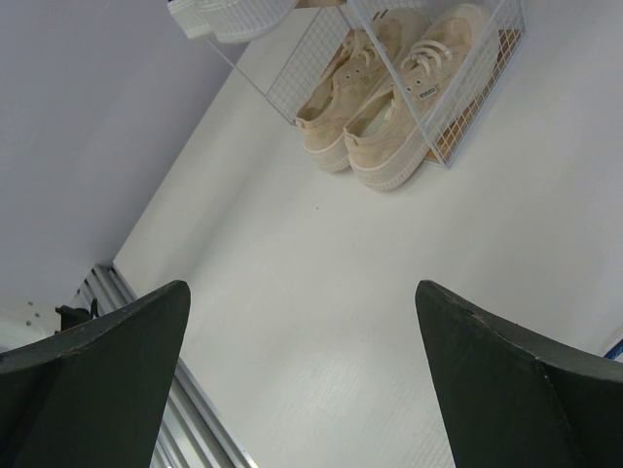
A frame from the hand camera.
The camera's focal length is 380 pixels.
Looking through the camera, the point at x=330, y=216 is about 54 centimetres away.
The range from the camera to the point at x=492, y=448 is 9 centimetres.
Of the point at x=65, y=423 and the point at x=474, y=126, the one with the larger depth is the point at x=474, y=126.
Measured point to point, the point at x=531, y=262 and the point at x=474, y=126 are 18 centimetres apart.
